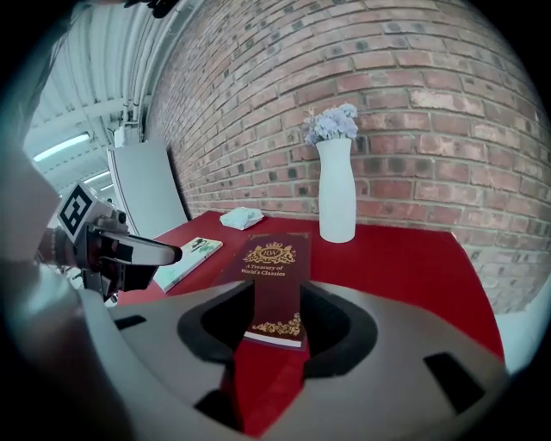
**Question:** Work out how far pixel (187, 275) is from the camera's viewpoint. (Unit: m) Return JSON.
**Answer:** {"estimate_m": 0.280}

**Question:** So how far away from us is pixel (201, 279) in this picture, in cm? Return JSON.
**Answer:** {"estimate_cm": 26.4}

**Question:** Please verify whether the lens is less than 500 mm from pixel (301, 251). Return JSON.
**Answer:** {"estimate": true}

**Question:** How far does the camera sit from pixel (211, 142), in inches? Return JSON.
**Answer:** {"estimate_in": 24.0}

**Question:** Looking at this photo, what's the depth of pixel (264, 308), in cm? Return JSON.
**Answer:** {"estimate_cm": 13.9}

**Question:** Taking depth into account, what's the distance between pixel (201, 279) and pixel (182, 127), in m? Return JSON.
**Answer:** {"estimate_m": 1.110}

